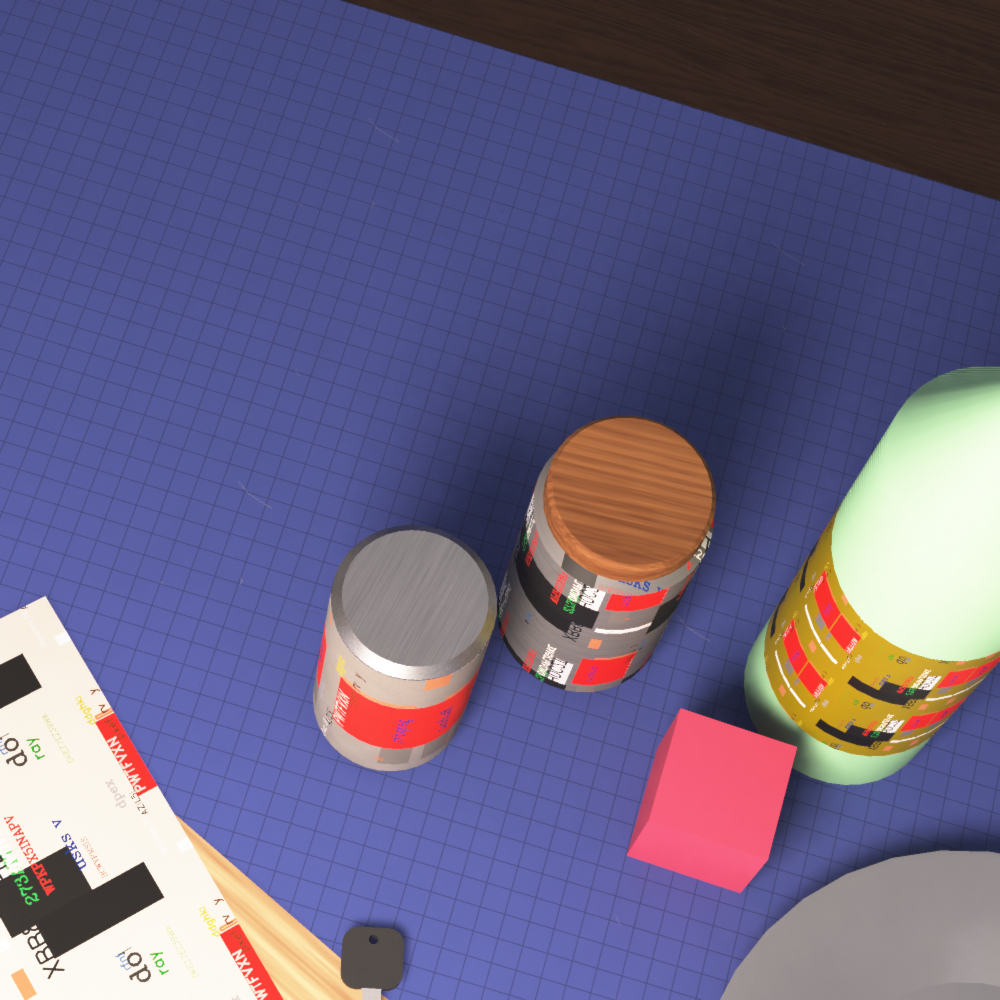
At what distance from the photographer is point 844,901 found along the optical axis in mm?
1039

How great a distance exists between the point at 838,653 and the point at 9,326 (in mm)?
414

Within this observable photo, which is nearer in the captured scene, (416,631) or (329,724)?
(416,631)

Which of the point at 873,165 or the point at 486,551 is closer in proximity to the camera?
the point at 486,551

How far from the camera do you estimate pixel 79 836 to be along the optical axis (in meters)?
1.024

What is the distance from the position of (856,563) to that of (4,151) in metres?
0.477

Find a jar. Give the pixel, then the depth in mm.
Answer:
[605,552], 958 mm

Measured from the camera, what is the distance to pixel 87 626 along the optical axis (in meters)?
1.064

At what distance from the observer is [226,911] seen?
101.9cm

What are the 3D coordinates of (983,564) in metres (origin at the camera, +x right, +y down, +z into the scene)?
(0.172, 0.023, 0.866)

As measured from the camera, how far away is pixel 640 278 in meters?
1.175

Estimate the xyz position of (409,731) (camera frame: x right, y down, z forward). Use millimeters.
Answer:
(-37, 95, 1004)

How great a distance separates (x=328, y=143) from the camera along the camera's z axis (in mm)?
1183

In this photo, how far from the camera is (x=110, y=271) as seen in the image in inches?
44.81

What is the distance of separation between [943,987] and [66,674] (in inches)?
15.76

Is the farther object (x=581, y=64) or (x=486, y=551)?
(x=581, y=64)

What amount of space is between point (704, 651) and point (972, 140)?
107.0cm

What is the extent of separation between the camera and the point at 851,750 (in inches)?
40.94

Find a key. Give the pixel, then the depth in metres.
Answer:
[372, 960], 1.015 metres
